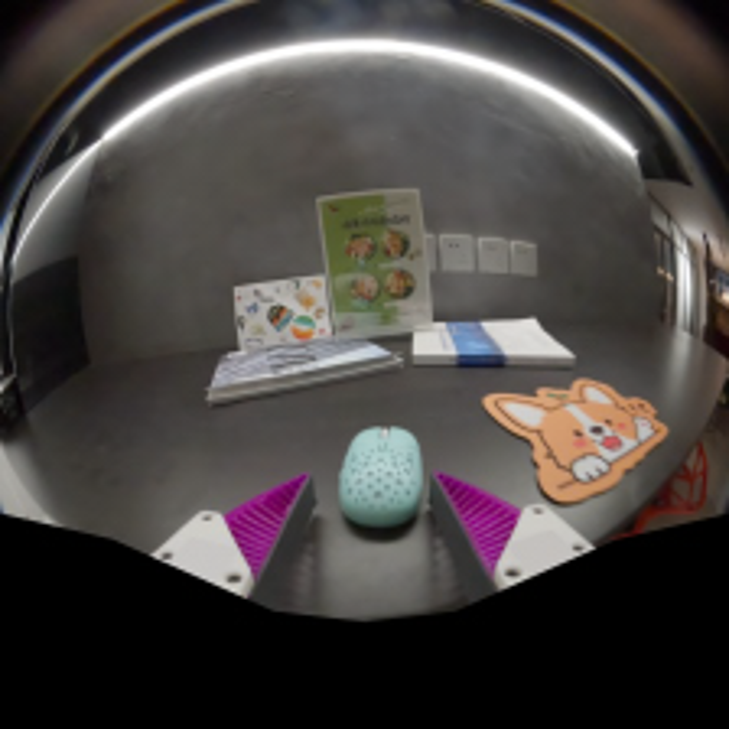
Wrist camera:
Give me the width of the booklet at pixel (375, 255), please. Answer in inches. That'd be about 7.9 inches.
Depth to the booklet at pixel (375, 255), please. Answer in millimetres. 551 millimetres.
